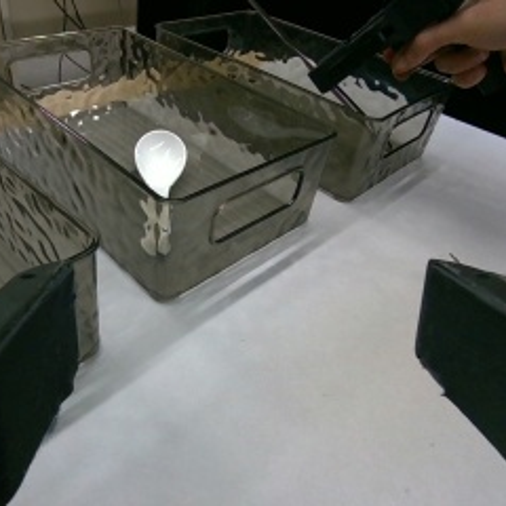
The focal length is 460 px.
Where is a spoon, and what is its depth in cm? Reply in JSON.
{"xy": [161, 152], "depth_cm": 37.6}
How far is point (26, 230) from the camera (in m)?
0.260
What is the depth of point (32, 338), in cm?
7.7
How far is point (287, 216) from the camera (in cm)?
32.5
